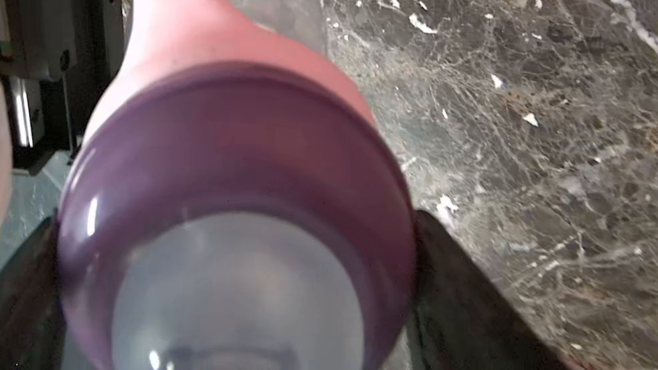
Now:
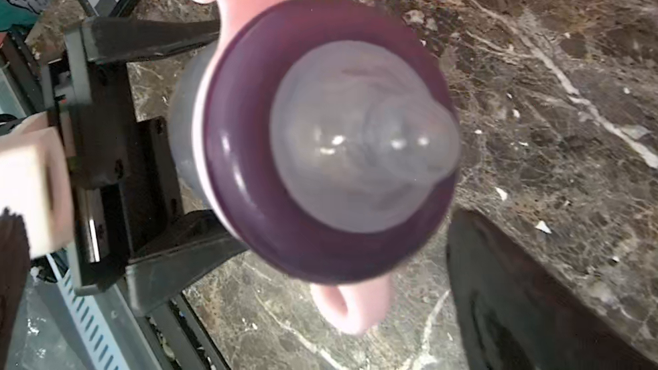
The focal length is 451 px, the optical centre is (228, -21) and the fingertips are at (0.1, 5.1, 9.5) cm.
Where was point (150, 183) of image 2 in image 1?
[94, 57]
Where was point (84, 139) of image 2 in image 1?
[22, 22]
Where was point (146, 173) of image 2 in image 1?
[91, 44]
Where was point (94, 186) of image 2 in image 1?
[32, 78]
